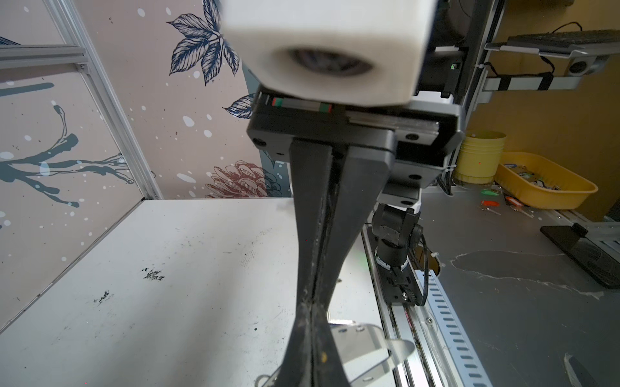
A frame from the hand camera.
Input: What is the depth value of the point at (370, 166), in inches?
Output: 3.6 in
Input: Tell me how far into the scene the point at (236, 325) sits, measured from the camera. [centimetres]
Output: 39.8 cm
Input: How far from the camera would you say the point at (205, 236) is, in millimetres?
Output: 592 mm
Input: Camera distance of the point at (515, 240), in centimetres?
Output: 52.4 cm
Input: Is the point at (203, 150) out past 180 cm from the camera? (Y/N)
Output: N
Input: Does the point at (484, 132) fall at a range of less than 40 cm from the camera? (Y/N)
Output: N
